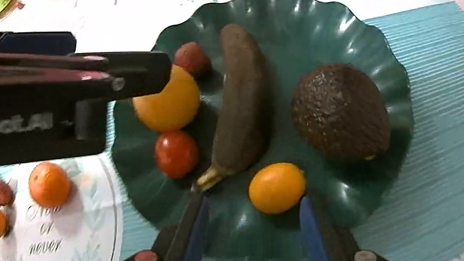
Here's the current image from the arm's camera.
[request] Treating the picture as a map oriented with south at the top, which is further south: the dark avocado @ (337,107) or the small orange fruit @ (49,181)?
A) the small orange fruit
B) the dark avocado
[reply] B
[request] Scanning the photo from the right edge inward, does the small orange fruit @ (49,181) show up earlier than the dark avocado?
A) yes
B) no
[reply] B
[request] To bring the dark avocado horizontally closer to the small orange fruit @ (49,181), is moving it leftward in the image the wrong way?
A) no
B) yes
[reply] A
[request] Reading the image line by line, starting at the top like a page of text, which of the dark avocado or the small orange fruit @ (49,181) comes later?
A) the dark avocado
B) the small orange fruit
[reply] B
